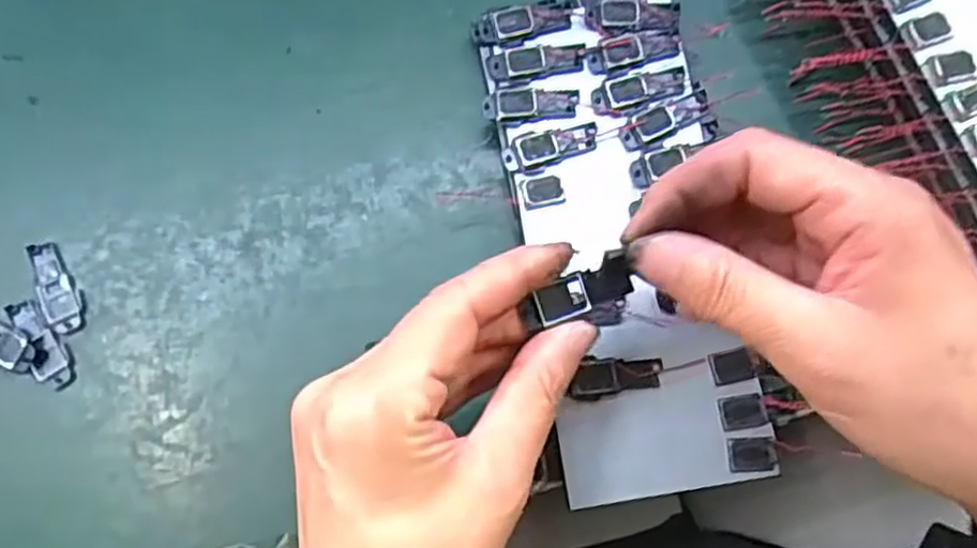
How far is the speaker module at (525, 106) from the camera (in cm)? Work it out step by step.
Opposite edges: (482, 106), (579, 98)
Actual size ≈ 4.0 cm
Size in pixels = sqrt((579 - 482)^2 + (106 - 98)^2) = 97 px
Focal length ≈ 760 px
Depth = focal length * actual size / size in pixels = 760 * 4.0 / 97 = 31.3 cm
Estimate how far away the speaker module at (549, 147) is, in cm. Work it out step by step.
Opposite edges: (502, 160), (596, 129)
Actual size ≈ 4.0 cm
Size in pixels = sqrt((596 - 502)^2 + (160 - 129)^2) = 99 px
Depth = focal length * actual size / size in pixels = 760 * 4.0 / 99 = 30.7 cm
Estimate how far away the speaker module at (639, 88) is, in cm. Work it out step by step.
Opposite edges: (591, 106), (685, 73)
Actual size ≈ 4.1 cm
Size in pixels = sqrt((685 - 591)^2 + (106 - 73)^2) = 100 px
Depth = focal length * actual size / size in pixels = 760 * 4.1 / 100 = 31.2 cm
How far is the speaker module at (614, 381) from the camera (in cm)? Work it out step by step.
Opposite edges: (571, 381), (659, 383)
Actual size ≈ 3.4 cm
Size in pixels = sqrt((659 - 571)^2 + (383 - 381)^2) = 88 px
Depth = focal length * actual size / size in pixels = 760 * 3.4 / 88 = 29.4 cm
